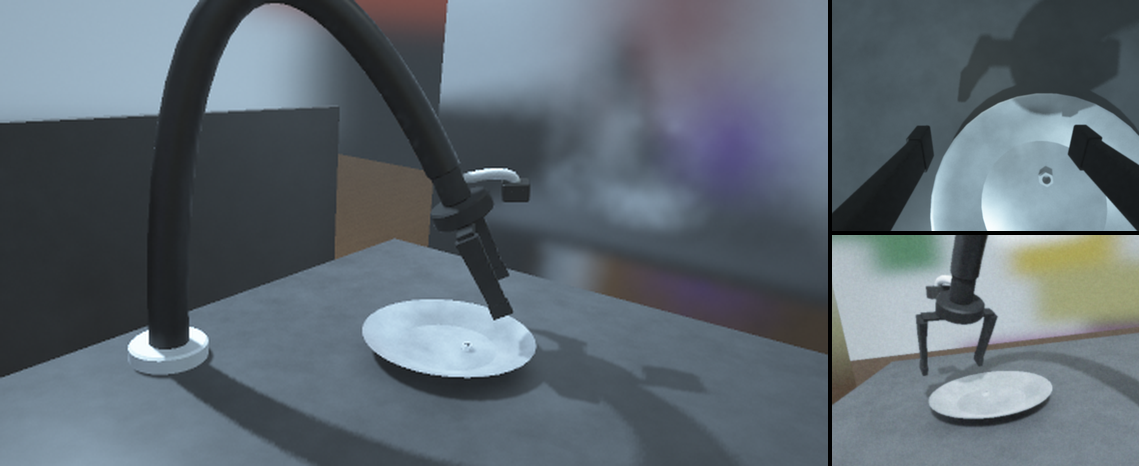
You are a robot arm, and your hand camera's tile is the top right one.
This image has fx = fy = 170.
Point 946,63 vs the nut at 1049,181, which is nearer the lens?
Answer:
It looks like the nut at 1049,181 is nearer.
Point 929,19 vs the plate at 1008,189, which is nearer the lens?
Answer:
It looks like the plate at 1008,189 is nearer.
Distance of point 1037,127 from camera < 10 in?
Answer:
Yes
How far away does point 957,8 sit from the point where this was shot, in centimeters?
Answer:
I'd estimate 21.9 cm.
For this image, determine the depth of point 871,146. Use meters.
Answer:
Somewhere near 0.204 m.
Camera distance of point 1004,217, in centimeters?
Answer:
About 18.1 cm.
